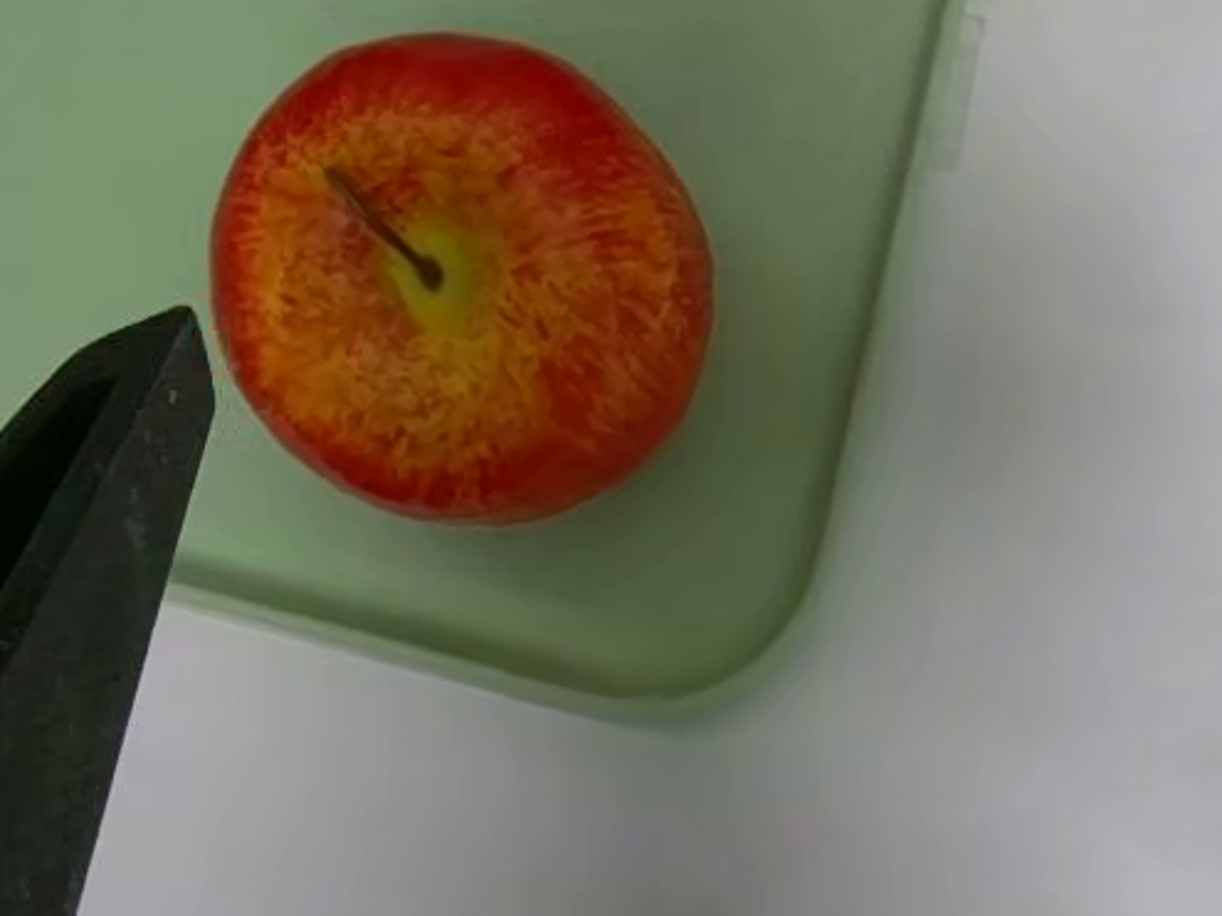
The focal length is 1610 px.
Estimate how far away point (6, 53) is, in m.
0.333
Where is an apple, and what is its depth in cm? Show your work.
Location: (457, 235)
Opposite edges: (213, 277), (709, 277)
Span in the image = 709 - 213 = 496 px
True span ≈ 7.5 cm
Distance = focal length × true span / span in the image = 1610 × 7.5 / 496 = 24.3 cm
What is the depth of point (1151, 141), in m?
0.287
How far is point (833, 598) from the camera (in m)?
0.287
